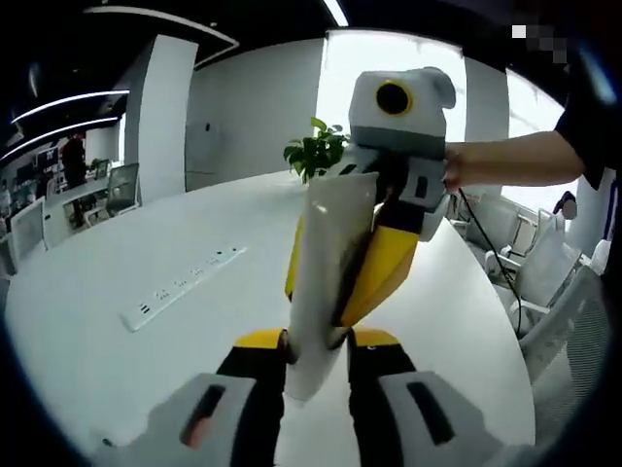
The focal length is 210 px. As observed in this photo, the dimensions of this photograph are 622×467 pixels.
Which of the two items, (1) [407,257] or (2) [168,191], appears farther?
(2) [168,191]

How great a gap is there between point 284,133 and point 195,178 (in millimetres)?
1825

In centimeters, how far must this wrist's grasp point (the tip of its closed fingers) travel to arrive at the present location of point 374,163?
11.2

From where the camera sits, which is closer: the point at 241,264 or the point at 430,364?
the point at 430,364

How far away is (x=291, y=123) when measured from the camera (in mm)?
2289

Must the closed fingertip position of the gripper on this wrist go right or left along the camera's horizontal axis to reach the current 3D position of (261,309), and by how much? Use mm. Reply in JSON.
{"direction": "left", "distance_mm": 72}

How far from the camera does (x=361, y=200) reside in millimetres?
74

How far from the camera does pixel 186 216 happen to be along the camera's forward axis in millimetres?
553

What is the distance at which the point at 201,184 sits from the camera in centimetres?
303.3

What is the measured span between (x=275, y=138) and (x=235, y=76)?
1325 millimetres

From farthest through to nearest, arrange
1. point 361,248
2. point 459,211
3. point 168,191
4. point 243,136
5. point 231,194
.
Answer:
point 243,136, point 168,191, point 459,211, point 231,194, point 361,248

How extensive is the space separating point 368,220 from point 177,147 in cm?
292.4

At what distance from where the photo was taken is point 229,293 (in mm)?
290

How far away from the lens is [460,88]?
4.751 ft

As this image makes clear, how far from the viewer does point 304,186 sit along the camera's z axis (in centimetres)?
109.8

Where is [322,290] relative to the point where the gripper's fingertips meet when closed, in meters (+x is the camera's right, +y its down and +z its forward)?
(0.005, -0.031, -0.056)

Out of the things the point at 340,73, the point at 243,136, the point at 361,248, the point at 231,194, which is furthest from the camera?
the point at 243,136

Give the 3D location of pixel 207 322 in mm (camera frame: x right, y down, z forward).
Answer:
(-143, 118, 228)

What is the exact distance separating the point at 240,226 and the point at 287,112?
2.293 m

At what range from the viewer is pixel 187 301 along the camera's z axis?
255 mm

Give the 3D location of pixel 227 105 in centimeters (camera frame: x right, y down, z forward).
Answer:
(-129.3, -190.7, 242.4)

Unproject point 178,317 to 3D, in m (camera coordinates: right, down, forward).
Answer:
(-0.190, 0.117, 0.222)

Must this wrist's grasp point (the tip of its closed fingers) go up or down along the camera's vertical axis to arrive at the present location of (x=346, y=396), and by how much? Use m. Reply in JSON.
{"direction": "down", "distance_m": 0.116}

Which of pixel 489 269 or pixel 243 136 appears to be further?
pixel 243 136

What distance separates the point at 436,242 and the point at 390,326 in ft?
1.373

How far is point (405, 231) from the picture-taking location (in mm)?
97

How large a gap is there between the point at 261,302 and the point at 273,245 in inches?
7.15
